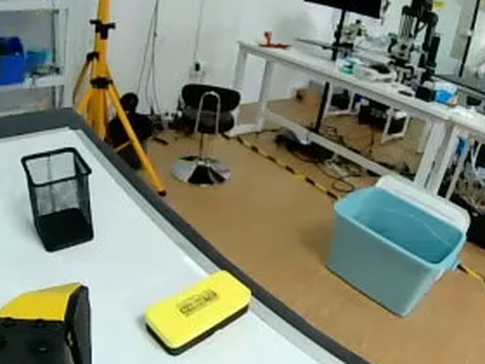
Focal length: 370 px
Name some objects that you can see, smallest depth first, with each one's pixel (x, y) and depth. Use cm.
- yellow whiteboard eraser: [181, 321]; 30.0 cm
- black mesh pen holder: [58, 181]; 34.1 cm
- light blue plastic bin: [392, 250]; 130.7 cm

